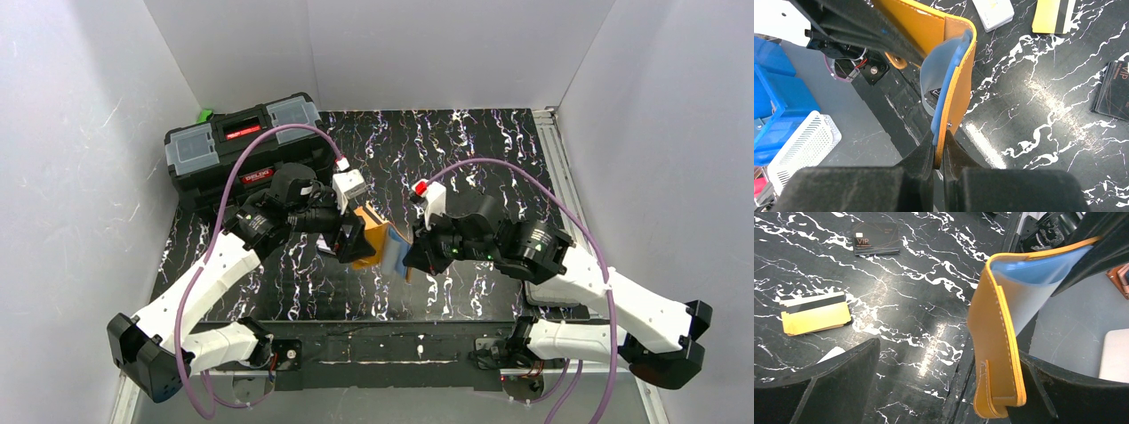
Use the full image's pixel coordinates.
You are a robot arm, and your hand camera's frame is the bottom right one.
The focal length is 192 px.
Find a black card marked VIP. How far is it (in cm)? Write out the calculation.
Location: (875, 240)
Opposite edges: (852, 239), (898, 236)
Span in the image = √((898 - 852)² + (239 - 236)²) = 46 px
Actual span ≈ 8.6 cm
Distance = focal length × actual span / span in the image = 192 × 8.6 / 46 = 35.9 cm
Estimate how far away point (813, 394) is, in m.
0.07
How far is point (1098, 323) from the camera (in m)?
0.52
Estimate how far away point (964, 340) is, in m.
0.40
